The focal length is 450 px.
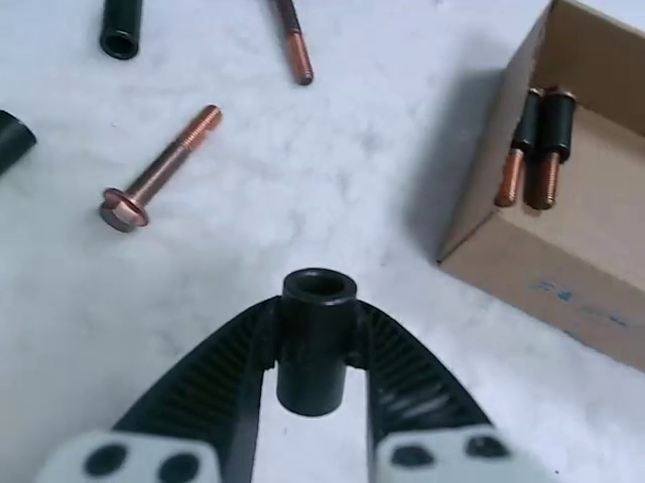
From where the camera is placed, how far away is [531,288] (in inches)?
7.47

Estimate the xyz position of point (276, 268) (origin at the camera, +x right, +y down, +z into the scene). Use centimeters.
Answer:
(-2.3, 1.1, 19.3)

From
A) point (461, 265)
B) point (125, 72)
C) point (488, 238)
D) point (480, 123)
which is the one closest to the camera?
point (488, 238)

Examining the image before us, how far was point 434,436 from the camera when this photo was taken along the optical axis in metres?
0.08

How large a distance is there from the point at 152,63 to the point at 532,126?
0.19m

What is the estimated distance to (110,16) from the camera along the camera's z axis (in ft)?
0.71

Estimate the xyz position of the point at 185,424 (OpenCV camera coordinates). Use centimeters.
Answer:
(-2.7, 3.3, 8.3)

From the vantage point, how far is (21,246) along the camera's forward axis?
177mm

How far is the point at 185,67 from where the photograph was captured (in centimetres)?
22.8

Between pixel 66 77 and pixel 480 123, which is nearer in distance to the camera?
pixel 66 77

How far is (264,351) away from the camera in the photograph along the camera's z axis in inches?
4.56

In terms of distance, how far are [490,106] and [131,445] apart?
24.5cm

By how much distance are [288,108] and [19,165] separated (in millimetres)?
121

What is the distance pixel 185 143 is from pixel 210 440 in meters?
0.15

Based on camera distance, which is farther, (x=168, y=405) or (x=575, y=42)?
(x=575, y=42)

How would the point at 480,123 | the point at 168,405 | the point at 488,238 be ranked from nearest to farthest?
1. the point at 168,405
2. the point at 488,238
3. the point at 480,123

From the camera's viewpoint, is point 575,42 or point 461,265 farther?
point 575,42

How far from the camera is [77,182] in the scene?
0.632 ft

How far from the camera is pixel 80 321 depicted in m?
0.17

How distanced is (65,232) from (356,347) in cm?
13.3

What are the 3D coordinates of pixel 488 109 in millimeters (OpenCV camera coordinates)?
(88, -75, 256)

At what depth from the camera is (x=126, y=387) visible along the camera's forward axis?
16.2cm

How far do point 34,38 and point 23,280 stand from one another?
12.6 centimetres
